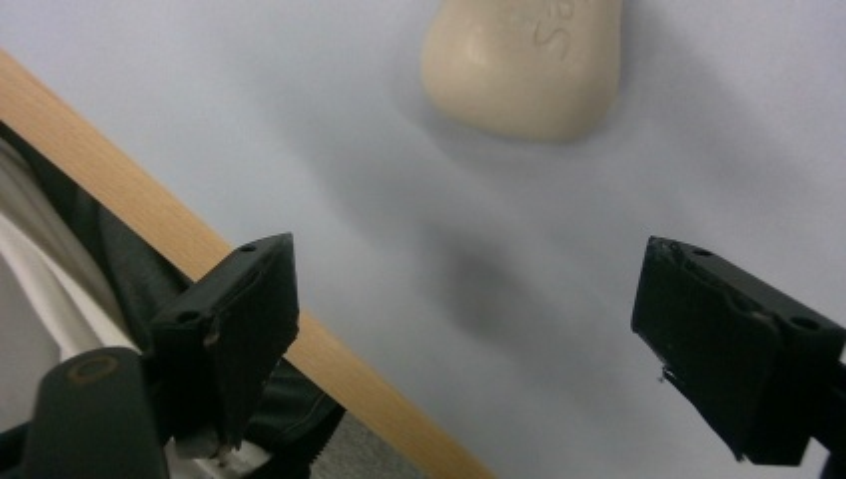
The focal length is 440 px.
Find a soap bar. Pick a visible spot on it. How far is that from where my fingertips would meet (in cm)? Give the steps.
Where the fingertips would meet: at (456, 264), depth: about 11.2 cm
Soap bar: at (521, 54), depth: about 10.2 cm
Forward = object depth - fingertip depth = 10.2 - 11.2 = -1.0 cm
Right of the fingertips: about 1.5 cm
Down from the fingertips: about -5.0 cm
Straight-line distance = sqrt(forward^2 + right^2 + down^2) = sqrt((-1.0)^2 + 1.5^2 + (-5.0)^2) = 5.3 cm
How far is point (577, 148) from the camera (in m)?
0.135
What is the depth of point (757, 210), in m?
0.136
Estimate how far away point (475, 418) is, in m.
0.160
